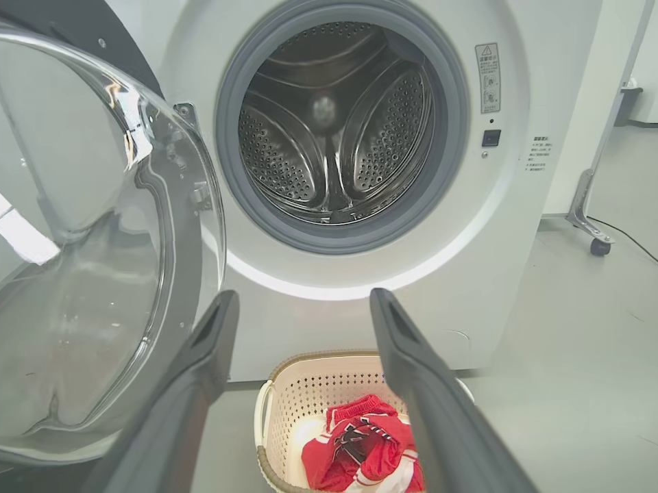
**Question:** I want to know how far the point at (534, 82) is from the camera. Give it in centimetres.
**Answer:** I'd say 42.9 cm.

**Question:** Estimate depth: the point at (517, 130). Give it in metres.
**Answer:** That's 0.461 m.

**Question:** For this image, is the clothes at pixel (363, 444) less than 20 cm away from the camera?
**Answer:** No

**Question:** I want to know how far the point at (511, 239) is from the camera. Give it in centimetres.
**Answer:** I'd estimate 53.7 cm.

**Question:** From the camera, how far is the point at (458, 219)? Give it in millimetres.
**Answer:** About 527 mm from the camera.

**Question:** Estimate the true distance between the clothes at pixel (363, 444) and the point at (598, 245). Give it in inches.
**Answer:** roughly 40.4 in

